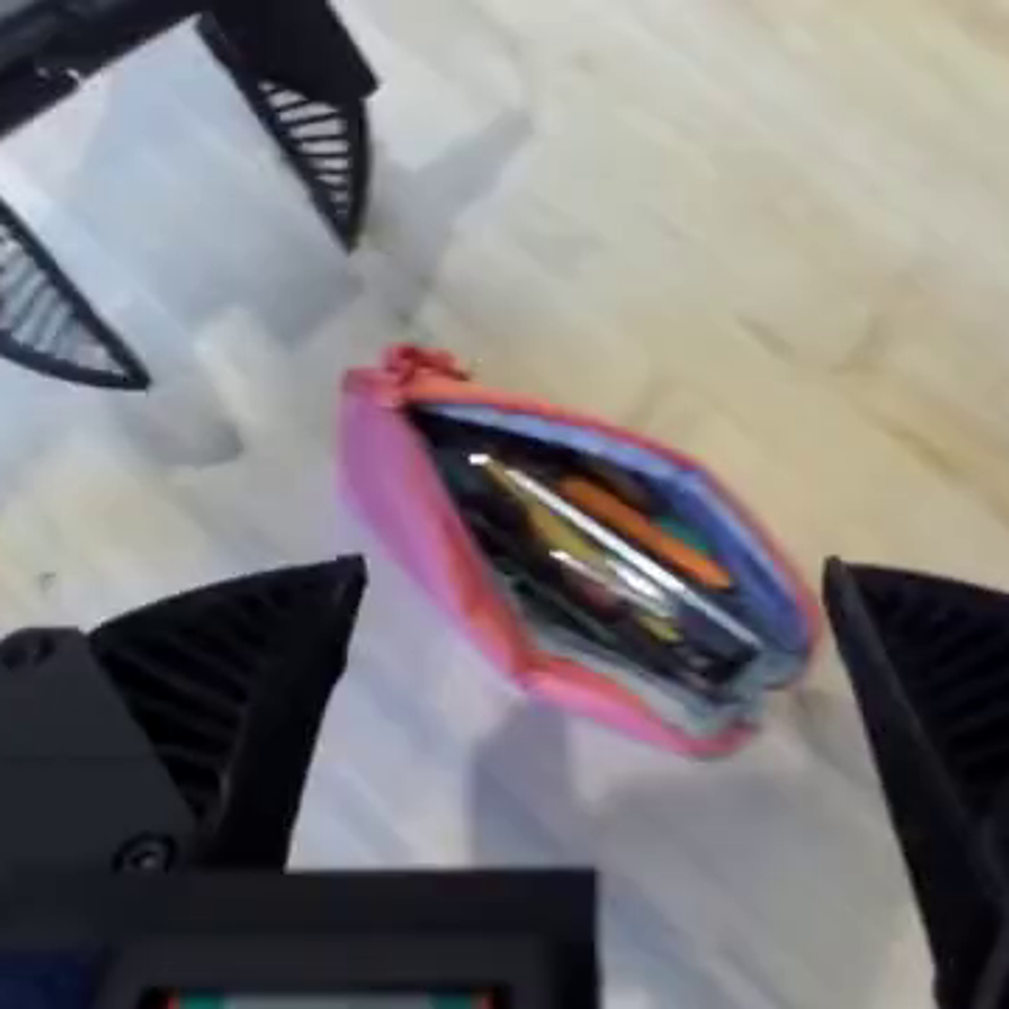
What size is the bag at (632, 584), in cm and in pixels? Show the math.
Physical span ≈ 21.1 cm
Edge pixels: (340, 461), (808, 658)
Span in pixels = √((808 − 340)² + (658 − 461)²) = 508 px
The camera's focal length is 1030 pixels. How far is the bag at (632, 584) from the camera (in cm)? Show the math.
Depth = focal length × physical span ÷ span in pixels = 1030 × 21.1 ÷ 508 = 42.8 cm
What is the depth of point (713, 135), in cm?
51.7
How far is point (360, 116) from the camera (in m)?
0.38
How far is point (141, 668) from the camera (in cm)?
14.1
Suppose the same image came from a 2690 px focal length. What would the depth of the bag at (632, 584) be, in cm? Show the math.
Depth = focal length × physical span ÷ span in pixels = 2690 × 21.1 ÷ 508 = 111.7 cm
